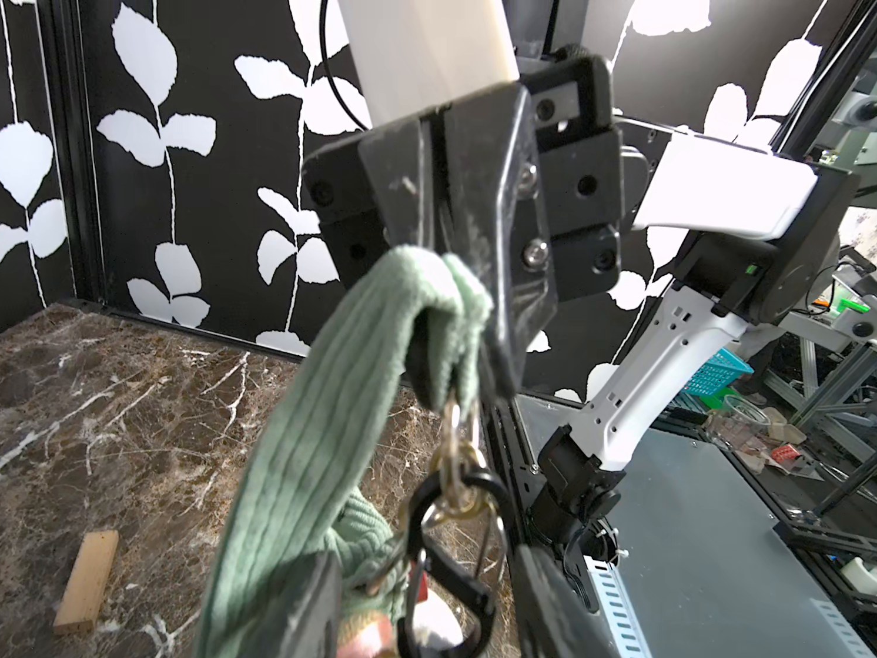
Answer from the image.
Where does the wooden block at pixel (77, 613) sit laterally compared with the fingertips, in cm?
27.9 centimetres to the left.
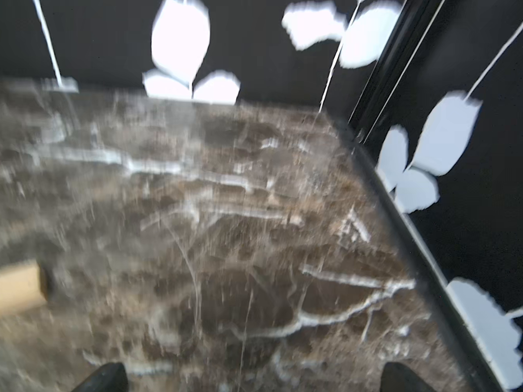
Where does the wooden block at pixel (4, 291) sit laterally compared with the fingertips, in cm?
17.3 centimetres to the left.
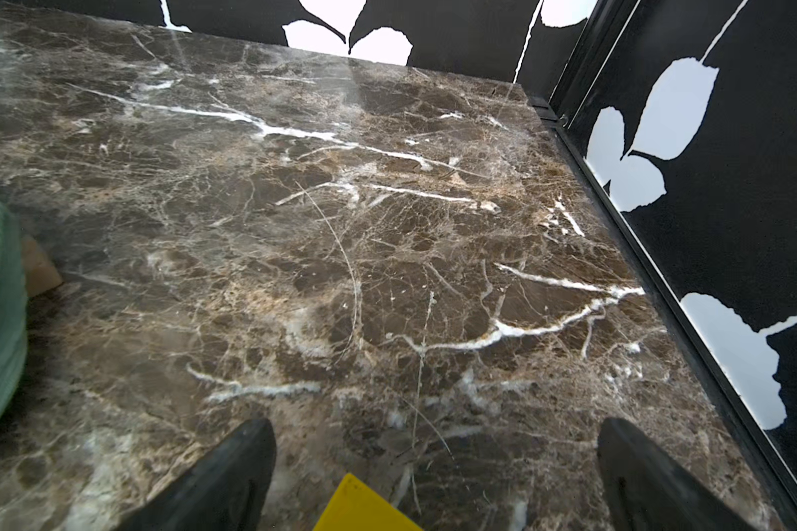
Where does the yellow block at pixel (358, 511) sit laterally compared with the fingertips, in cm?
2.8 centimetres to the left.
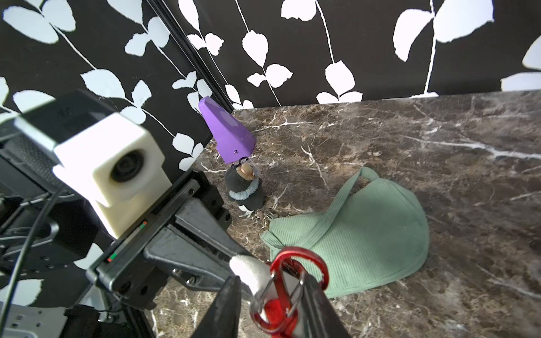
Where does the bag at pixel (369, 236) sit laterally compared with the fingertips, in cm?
15.7 centimetres to the right.
